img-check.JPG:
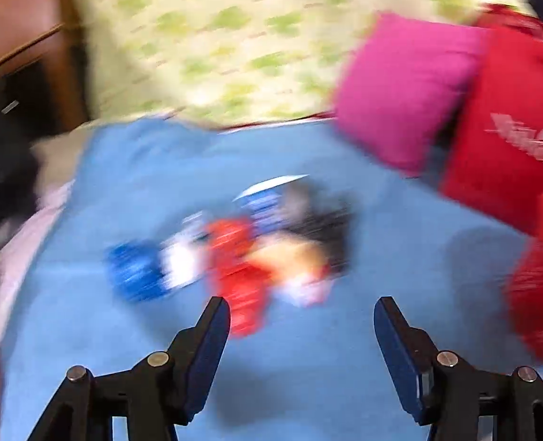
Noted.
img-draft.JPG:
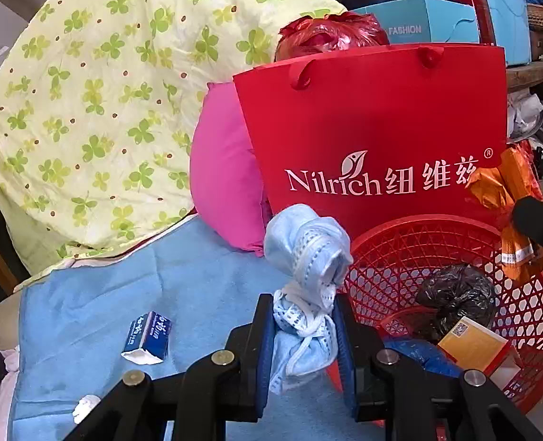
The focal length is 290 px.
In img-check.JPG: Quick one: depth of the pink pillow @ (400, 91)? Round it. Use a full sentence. Looking through the camera, the pink pillow @ (400, 91) is about 0.49 metres away.
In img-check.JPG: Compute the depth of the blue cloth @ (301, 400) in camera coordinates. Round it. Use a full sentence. Measured from the camera, the blue cloth @ (301, 400) is 0.23 metres away.
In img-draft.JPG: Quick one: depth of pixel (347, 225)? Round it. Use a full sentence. Looking through the camera, pixel (347, 225) is about 0.38 metres away.
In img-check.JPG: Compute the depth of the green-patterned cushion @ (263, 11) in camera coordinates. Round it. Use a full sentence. Judging by eye, the green-patterned cushion @ (263, 11) is 0.82 metres from the camera.
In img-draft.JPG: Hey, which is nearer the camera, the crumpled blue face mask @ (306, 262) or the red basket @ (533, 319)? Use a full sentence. Of the crumpled blue face mask @ (306, 262) and the red basket @ (533, 319), the shallower in depth is the crumpled blue face mask.
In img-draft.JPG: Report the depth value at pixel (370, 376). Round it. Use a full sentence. From where the picture was taken, pixel (370, 376) is about 0.07 metres away.
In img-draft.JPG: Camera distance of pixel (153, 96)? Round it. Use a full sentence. Seen from the camera, pixel (153, 96) lies at a depth of 0.93 metres.
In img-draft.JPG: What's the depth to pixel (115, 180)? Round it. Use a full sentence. Seen from the camera, pixel (115, 180) lies at a depth of 0.94 metres.
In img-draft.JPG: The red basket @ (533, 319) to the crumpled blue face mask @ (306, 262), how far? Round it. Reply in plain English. Straight-line distance, the red basket @ (533, 319) to the crumpled blue face mask @ (306, 262): 0.27 metres.
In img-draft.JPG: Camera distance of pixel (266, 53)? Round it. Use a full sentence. The estimated depth of pixel (266, 53) from the camera is 0.58 metres.
